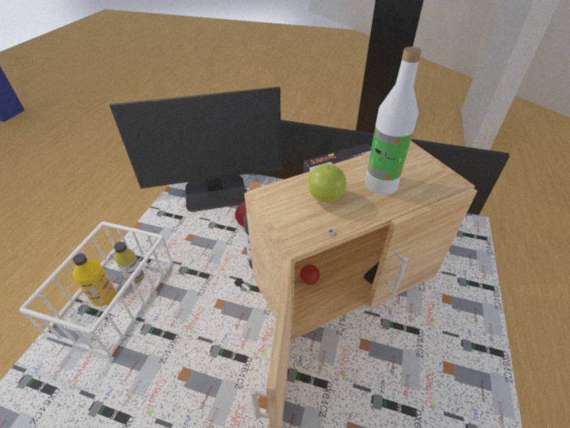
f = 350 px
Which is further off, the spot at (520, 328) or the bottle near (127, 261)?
the spot at (520, 328)
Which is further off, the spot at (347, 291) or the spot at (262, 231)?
the spot at (347, 291)
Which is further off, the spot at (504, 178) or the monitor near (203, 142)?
the spot at (504, 178)
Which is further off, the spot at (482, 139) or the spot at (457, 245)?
the spot at (482, 139)
